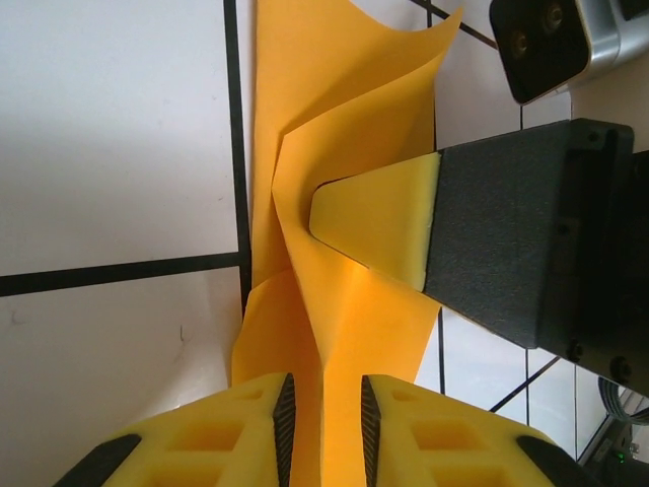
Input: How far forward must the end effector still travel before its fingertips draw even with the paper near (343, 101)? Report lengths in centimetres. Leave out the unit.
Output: 7.2
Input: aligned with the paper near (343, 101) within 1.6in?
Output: nope
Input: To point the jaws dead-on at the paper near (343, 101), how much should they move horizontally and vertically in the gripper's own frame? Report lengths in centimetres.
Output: 0.5 right; 5.6 up
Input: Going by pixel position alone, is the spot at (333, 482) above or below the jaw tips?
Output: below
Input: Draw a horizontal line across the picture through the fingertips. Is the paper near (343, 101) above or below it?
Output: above
